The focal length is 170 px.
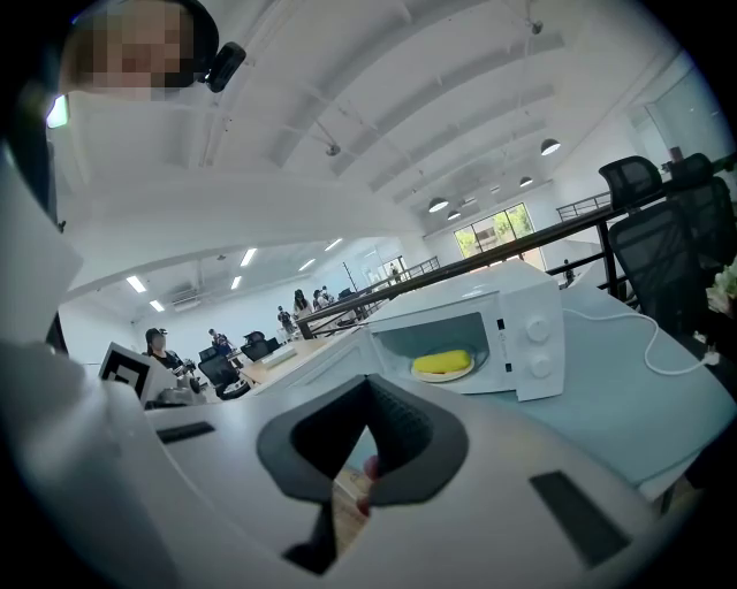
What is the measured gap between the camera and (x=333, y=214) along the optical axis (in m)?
3.501

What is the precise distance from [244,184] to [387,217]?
3756 mm

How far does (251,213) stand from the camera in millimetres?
2260

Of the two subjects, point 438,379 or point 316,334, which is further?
point 316,334

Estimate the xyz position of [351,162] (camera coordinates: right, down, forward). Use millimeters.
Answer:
(-356, -2789, 3280)

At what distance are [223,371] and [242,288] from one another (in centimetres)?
293.1

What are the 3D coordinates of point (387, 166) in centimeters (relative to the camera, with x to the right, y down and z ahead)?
(48.8, -316.0, 384.6)

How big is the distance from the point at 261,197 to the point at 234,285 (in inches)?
123.57

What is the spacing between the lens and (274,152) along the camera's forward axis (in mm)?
2262

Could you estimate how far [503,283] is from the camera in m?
0.289

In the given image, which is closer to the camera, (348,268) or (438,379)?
(438,379)

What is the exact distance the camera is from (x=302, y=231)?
2.896 metres

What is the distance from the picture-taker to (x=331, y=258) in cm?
547.4

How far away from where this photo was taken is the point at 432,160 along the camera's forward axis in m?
3.836

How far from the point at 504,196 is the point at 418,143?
3603 millimetres

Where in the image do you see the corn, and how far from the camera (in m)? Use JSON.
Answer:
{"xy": [443, 362], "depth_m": 0.411}

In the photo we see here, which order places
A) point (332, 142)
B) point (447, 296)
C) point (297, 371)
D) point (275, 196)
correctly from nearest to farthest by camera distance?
point (297, 371) < point (447, 296) < point (332, 142) < point (275, 196)

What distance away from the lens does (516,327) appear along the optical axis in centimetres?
25.3
